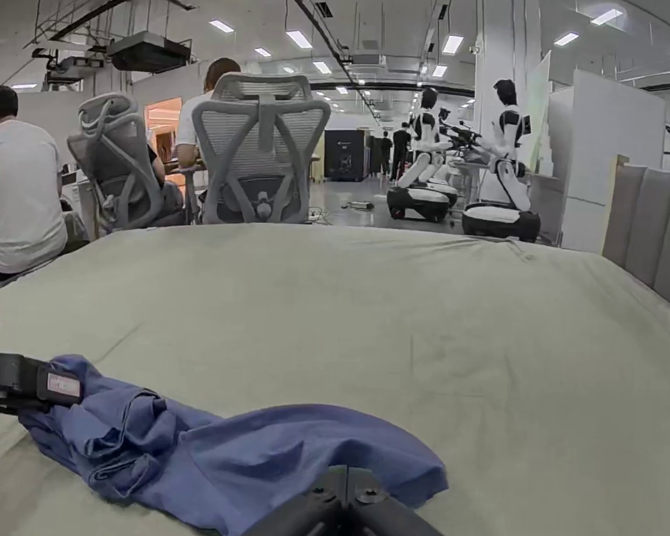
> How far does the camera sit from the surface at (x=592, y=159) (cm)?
226.3
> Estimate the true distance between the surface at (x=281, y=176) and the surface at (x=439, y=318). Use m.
0.998
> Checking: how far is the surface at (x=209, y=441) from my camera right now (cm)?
21.8
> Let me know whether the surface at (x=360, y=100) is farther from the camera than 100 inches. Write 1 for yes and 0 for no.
1
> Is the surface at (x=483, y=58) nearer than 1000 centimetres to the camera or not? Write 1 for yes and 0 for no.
1
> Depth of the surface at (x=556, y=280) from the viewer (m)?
0.670
